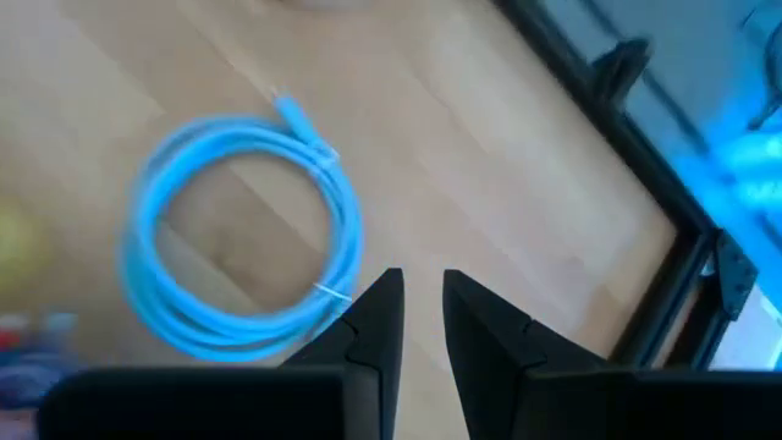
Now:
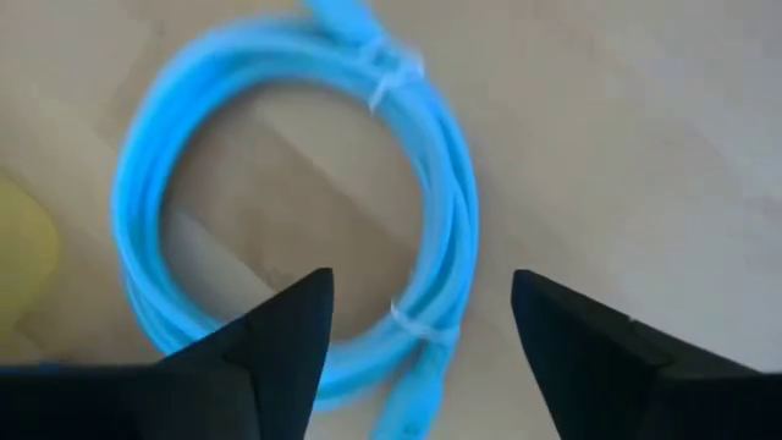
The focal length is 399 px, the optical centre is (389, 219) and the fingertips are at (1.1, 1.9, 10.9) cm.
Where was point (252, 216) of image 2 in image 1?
[219, 232]
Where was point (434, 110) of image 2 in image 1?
[346, 180]
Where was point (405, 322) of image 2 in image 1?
[327, 290]
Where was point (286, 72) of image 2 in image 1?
[262, 149]
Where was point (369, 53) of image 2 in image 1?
[314, 147]
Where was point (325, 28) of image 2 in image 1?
[291, 130]
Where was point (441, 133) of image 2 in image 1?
[350, 192]
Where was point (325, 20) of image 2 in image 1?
[293, 127]
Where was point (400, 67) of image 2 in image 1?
[330, 156]
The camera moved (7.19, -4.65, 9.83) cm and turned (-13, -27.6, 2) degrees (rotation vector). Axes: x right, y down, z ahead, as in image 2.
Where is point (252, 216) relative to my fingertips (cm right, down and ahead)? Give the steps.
Match in image 1: (219, 232)
Lens distortion: small
Without the rotation = (219, 232) rotated by (13, 27.6, -2) degrees = (419, 144)
Parallax in x = 419 − 252 = 167 px
Pixels from centre = 419 − 389 = 30 px
Depth = (focal length × move right − pixels from centre × move ahead) ÷ parallax = (399 × 7.19 − 30 × 9.83) ÷ 167 = (2868.81 − 294.9) ÷ 167 = 2573.91 ÷ 167 = 15.4 cm
Right of the camera = (x − centre x) × depth ÷ focal length = (252 − 389) × 15.4 ÷ 399 = -5.3 cm
Down from the camera = (y − centre y) × depth ÷ focal length = (216 − 219) × 15.4 ÷ 399 = -0.1 cm
Offset = (right, down, depth) − fingertips = (-5.3, -0.1, 15.4) − (1.1, 1.9, 10.9) = (-6.4, -2.0, 4.5) cm
Between the fingers? no
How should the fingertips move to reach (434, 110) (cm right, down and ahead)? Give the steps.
Match in image 1: (346, 180)
Lens distortion: small
Without the rotation = (346, 180) rotated by (13, 27.6, -2) degrees = (546, 75)
Parallax in x = 546 − 434 = 112 px
Pixels from centre = 546 − 389 = 157 px
Depth = (focal length × move right − pixels from centre × move ahead) ÷ parallax = (399 × 7.19 − 157 × 9.83) ÷ 112 = (2868.81 − 1543.31) ÷ 112 = 1325.5 ÷ 112 = 11.8 cm
Right of the camera = (x − centre x) × depth ÷ focal length = (434 − 389) × 11.8 ÷ 399 = 1.3 cm
Down from the camera = (y − centre y) × depth ÷ focal length = (110 − 219) × 11.8 ÷ 399 = -3.2 cm
Offset = (right, down, depth) − fingertips = (1.3, -3.2, 11.8) − (1.1, 1.9, 10.9) = (0.2, -5.1, 0.9) cm
Between the fingers? no
